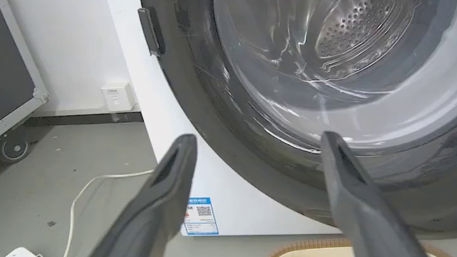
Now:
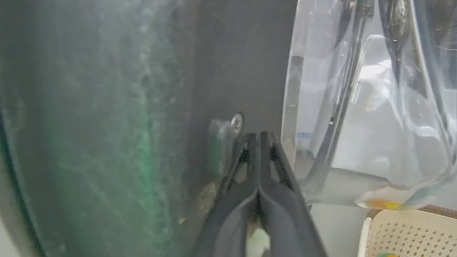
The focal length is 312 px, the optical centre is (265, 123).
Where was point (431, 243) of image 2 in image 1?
out of view
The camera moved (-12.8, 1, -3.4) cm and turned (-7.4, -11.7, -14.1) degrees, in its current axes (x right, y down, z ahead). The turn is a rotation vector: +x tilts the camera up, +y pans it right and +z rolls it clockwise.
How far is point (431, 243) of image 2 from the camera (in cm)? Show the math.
Same point in image 1: out of view, so can't triangulate
Depth by eye ≈ 53.6 cm
